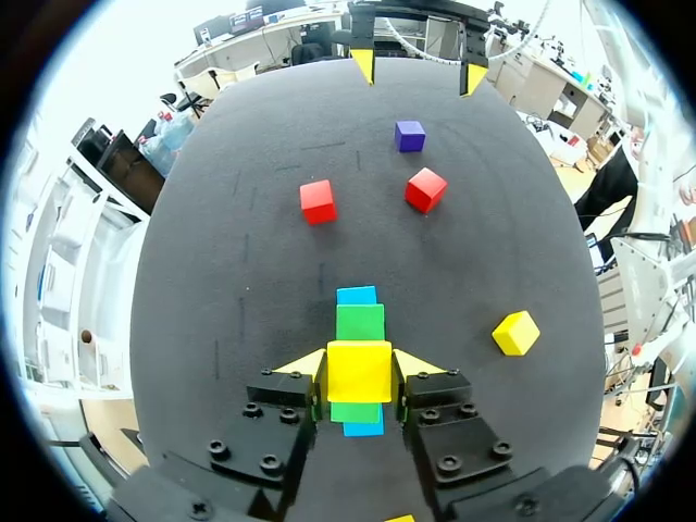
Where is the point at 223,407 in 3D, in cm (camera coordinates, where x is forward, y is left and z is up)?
(17.0, 13.7, -14.3)

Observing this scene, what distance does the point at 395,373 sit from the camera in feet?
0.300

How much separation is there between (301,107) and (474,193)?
1.008 ft

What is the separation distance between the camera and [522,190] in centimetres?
24.4

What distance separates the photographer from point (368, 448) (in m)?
0.159

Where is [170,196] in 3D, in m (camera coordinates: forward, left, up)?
(0.268, 0.309, 0.115)

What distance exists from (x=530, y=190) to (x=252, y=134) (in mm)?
429

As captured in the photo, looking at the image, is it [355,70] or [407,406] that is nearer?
[407,406]

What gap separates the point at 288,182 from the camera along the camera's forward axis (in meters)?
0.254

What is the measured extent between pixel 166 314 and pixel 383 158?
33.4 cm

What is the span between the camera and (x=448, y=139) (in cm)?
27.4

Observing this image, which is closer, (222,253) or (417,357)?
(417,357)

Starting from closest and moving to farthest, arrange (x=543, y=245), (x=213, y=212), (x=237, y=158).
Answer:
1. (x=543, y=245)
2. (x=213, y=212)
3. (x=237, y=158)

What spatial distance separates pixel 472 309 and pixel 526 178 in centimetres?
22.5

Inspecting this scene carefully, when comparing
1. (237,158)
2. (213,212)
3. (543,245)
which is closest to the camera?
(543,245)

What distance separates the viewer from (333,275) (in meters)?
0.214

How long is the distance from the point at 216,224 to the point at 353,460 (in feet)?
0.978

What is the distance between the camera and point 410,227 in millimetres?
228

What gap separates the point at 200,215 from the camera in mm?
247

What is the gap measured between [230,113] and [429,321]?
19.80 inches

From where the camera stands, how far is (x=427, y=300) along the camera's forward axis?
7.99 inches

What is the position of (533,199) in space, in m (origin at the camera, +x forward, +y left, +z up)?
(0.239, -0.241, 0.092)

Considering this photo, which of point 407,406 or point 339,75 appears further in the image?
point 339,75
